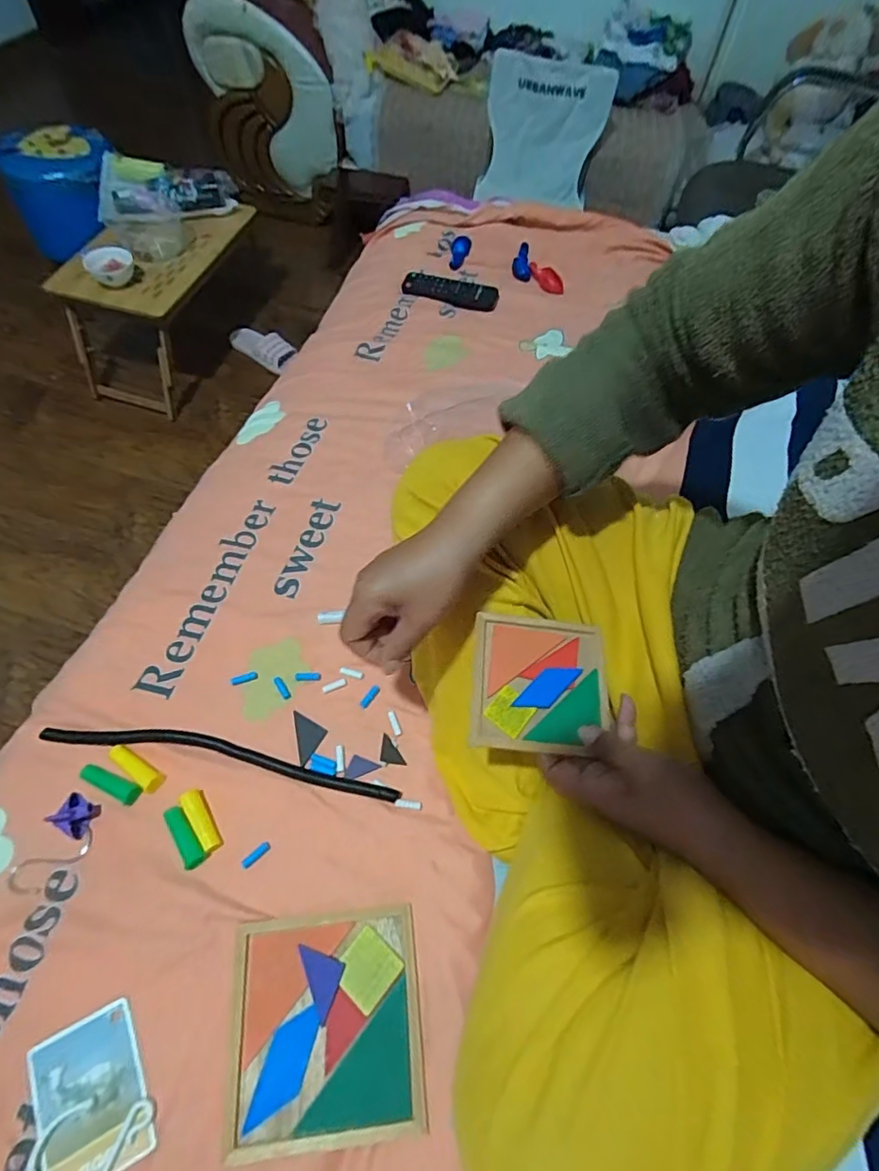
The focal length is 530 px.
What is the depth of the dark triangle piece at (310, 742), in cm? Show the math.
Edges: (296, 710), (303, 767)
True span: about 5.8 cm
Span in the image = sqrt((303 - 296)^2 + (767 - 710)^2) = 57 px
Depth = focal length * true span / span in the image = 530 * 5.8 / 57 = 53.9 cm
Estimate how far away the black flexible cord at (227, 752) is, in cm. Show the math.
Edges: (43, 729), (400, 793)
True span: about 35.3 cm
Span in the image = sqrt((400 - 43)^2 + (793 - 729)^2) = 363 px
Depth = focal length * true span / span in the image = 530 * 35.3 / 363 = 51.5 cm
